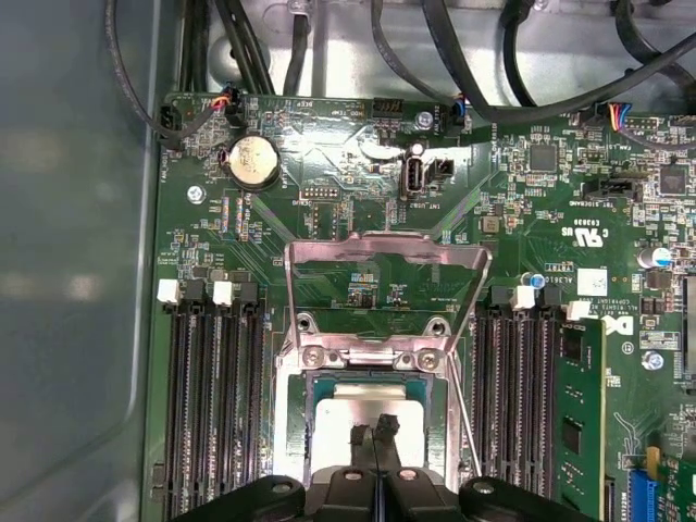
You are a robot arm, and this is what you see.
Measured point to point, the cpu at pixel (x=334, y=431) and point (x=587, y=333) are 10.3 centimetres apart.
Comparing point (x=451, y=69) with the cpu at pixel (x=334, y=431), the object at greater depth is the cpu at pixel (x=334, y=431).
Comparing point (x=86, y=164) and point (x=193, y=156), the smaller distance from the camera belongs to point (x=86, y=164).
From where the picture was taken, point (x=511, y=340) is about 17.8 centimetres away.
